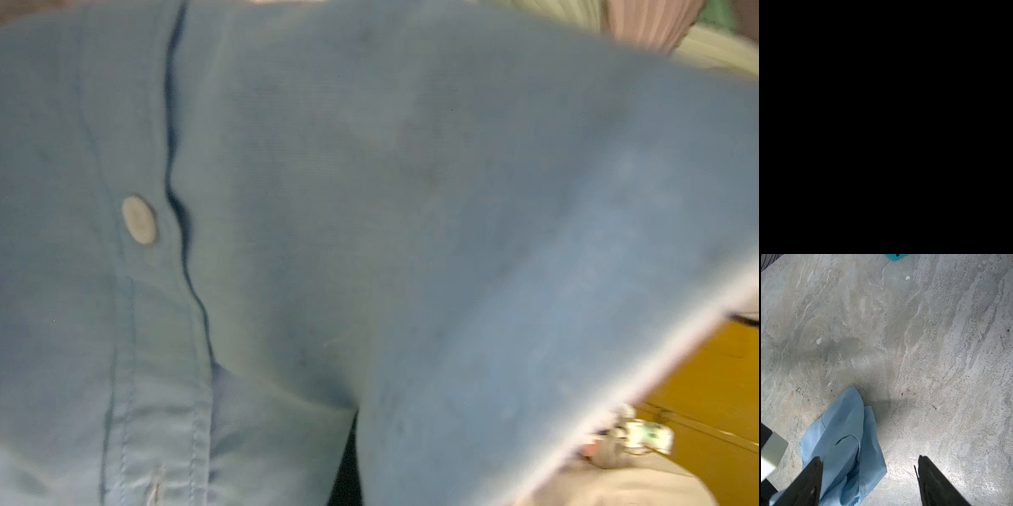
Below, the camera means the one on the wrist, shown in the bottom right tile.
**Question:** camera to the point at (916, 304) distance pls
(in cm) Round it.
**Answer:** 29 centimeters

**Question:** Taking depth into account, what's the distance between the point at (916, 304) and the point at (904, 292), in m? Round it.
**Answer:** 0.03 meters

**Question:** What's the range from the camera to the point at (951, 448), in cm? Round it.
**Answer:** 26 centimeters

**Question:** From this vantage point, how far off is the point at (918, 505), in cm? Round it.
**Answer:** 28 centimeters

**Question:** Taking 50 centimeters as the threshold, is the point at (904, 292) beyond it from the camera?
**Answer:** no

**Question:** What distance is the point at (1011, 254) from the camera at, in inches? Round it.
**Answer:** 10 inches

